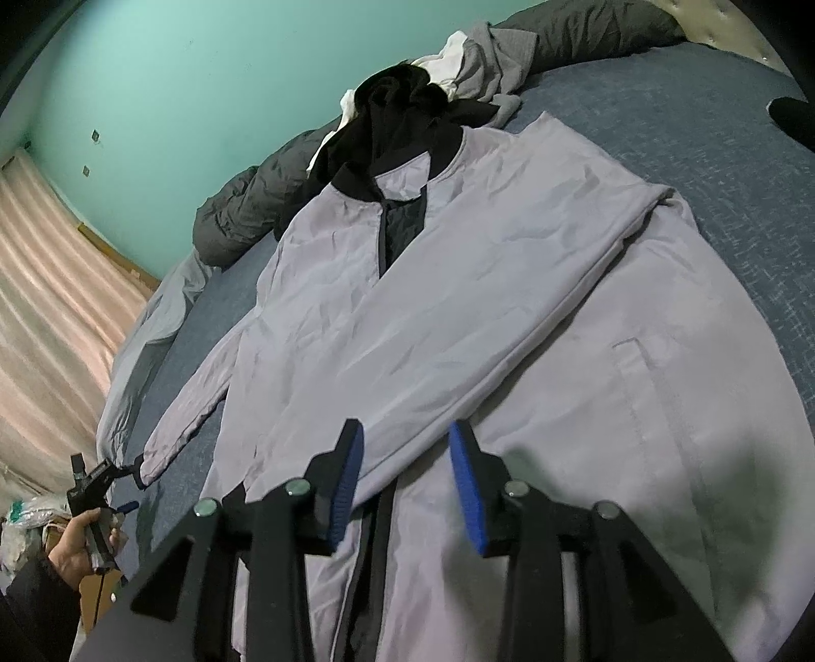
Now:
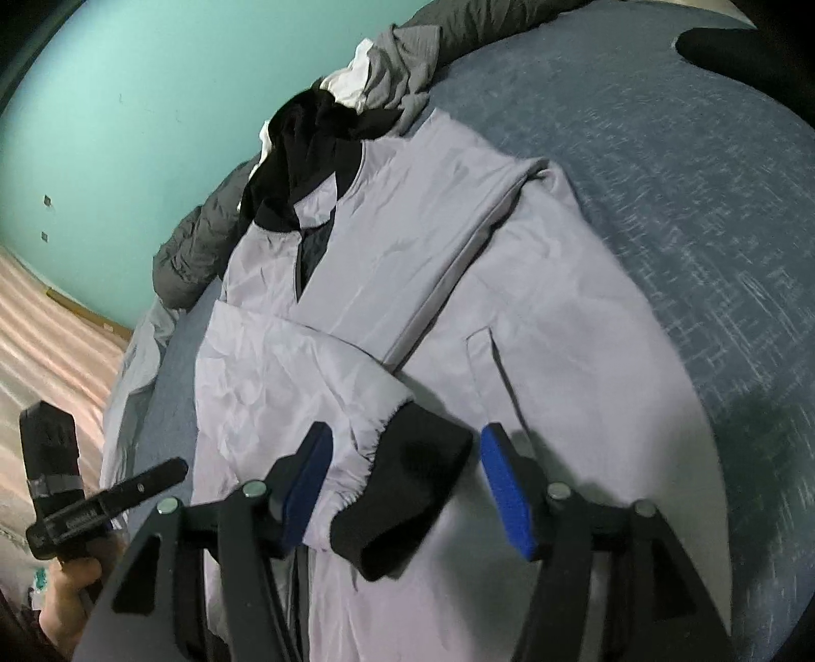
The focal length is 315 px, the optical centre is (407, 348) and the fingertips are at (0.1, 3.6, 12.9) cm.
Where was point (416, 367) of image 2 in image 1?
[550, 366]
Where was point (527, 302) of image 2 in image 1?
[678, 320]
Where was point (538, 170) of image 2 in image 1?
[666, 197]
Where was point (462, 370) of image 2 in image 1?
[608, 377]
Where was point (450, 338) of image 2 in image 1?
[592, 343]
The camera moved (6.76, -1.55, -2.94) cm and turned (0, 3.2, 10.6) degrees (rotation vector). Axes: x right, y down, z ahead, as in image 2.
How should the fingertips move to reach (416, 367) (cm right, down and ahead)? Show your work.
Match in image 1: (550, 366)
Lens distortion: too large to triangulate
Depth ≈ 19.9 cm
Right of the camera = (x - centre x) * depth / focal length = (416 - 407) * 19.9 / 315 = 0.6 cm
Down from the camera = (y - centre y) * depth / focal length = (367 - 348) * 19.9 / 315 = 1.2 cm
From the fingertips = (right, down, depth) - fingertips = (0.6, 1.2, 19.9) - (0.1, 3.6, 12.9) = (0.5, -2.4, 7.0) cm
Would the fingertips close on that exact spot? no
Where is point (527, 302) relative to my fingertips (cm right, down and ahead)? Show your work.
Match in image 1: (678, 320)
Lens distortion: too large to triangulate
Depth ≈ 15.6 cm
Right of the camera ≈ 6.3 cm
Down from the camera ≈ -2.5 cm
From the fingertips = (right, down, depth) - fingertips = (6.3, -2.5, 15.6) - (0.1, 3.6, 12.9) = (6.2, -6.1, 2.7) cm
Would the fingertips close on that exact spot? no
